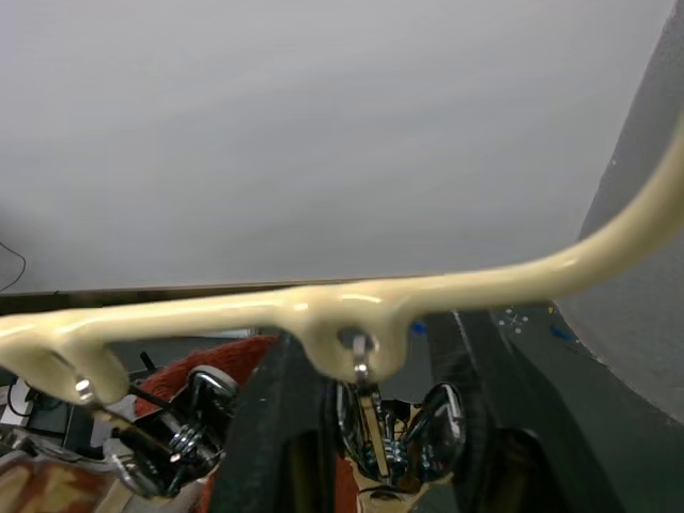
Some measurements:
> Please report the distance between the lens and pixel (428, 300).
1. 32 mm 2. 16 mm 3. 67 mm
3
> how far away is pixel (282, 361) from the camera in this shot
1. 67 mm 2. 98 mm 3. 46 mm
1
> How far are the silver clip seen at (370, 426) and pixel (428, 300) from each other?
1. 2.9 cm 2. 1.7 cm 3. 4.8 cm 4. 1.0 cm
1
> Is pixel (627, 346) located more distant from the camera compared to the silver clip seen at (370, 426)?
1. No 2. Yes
2
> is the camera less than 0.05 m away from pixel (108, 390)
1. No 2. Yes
1
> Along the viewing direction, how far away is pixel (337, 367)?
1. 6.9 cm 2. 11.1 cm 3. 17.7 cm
1
